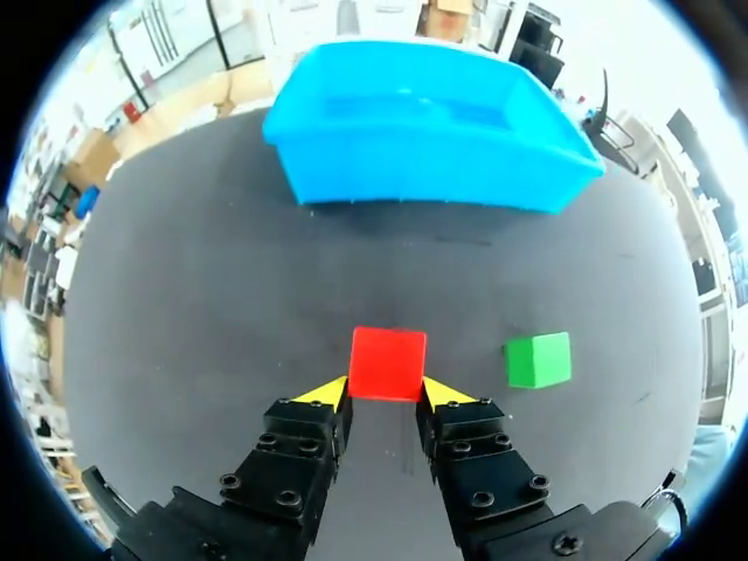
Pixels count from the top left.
how wide the red cube seen at (386, 364) is?
Options: 7.4 centimetres | 3.6 centimetres | 5.1 centimetres
Answer:
3.6 centimetres
Estimate depth: the blue plastic box seen at (421, 175).
Options: 5.8 centimetres | 9.1 centimetres | 14.3 centimetres | 22.3 centimetres
Answer:
14.3 centimetres
Camera-to-tabletop seen at (212, 352) range?
Options: 7.8 centimetres | 21.7 centimetres | 13.0 centimetres
Answer:
13.0 centimetres
How far into the scene is the red cube seen at (386, 364), counting from the camera?
Options: 6.5 centimetres | 19.1 centimetres | 11.1 centimetres
Answer:
11.1 centimetres
